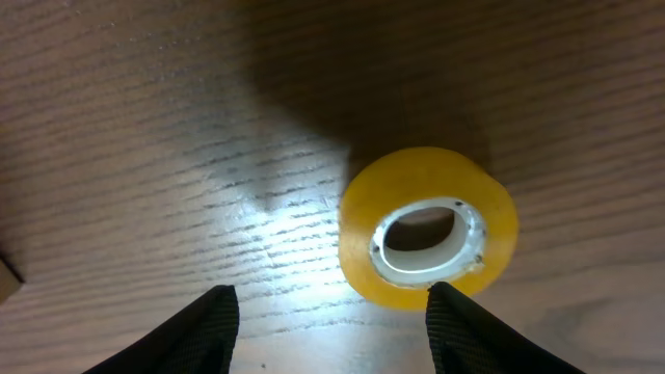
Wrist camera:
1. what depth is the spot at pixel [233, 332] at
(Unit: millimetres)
around 95 millimetres
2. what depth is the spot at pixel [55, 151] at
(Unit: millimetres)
around 114 millimetres
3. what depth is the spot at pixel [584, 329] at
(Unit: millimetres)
around 143 millimetres
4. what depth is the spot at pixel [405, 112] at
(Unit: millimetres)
around 108 millimetres
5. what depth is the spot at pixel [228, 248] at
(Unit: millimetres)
around 128 millimetres
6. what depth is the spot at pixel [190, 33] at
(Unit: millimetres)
around 100 millimetres
